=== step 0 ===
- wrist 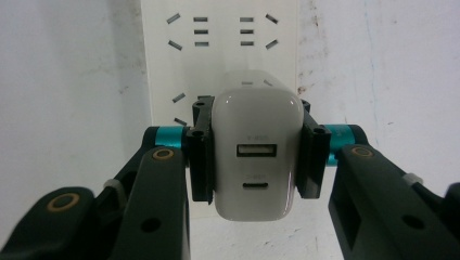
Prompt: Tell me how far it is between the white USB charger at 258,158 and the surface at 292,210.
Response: 12 cm

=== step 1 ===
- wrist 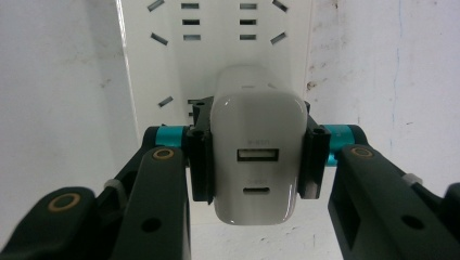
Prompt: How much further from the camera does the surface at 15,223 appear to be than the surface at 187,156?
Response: 8 cm

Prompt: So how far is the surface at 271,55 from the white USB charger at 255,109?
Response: 4 cm

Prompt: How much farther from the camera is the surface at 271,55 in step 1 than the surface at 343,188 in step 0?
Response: 3 cm

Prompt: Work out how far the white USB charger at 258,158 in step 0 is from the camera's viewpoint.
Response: 9 cm

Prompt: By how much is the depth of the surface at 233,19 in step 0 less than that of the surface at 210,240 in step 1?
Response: 6 cm

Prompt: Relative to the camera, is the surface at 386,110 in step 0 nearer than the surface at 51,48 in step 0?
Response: no

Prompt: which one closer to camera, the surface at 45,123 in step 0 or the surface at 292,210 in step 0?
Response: the surface at 45,123 in step 0

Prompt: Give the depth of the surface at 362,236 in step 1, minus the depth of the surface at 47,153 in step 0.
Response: -9 cm

